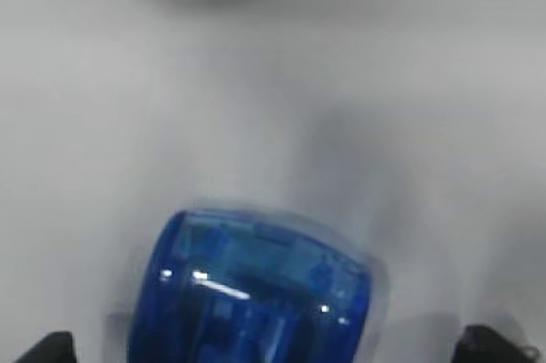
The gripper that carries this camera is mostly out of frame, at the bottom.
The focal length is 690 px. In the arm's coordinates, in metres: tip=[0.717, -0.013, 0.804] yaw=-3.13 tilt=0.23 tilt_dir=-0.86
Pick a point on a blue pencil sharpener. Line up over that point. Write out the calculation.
Blue pencil sharpener: at (251, 318)
Spot straight below the gripper: (261, 349)
Error right in the picture ≈ -0.001 m
Error up in the picture ≈ 0.010 m
Picture right, in the arm's axes = (cos(yaw), sin(yaw)) = (cos(-3.13), sin(-3.13)) = (-1.000, -0.012)
Picture up, in the arm's axes = (-sin(yaw), cos(yaw)) = (0.012, -1.000)
Move = error right × picture right + error up × picture up = -0.001 × (-1.000, -0.012) + 0.010 × (0.012, -1.000) = (0.001, -0.010) m
New position = tip + move = (0.717, -0.013) + (0.001, -0.010) = (0.718, -0.023) m
Distance to move = √(0.001² + (-0.010)²) = 0.010 m
Lined up before moving (within 0.02 m)? 0.010 < 0.02, so yes
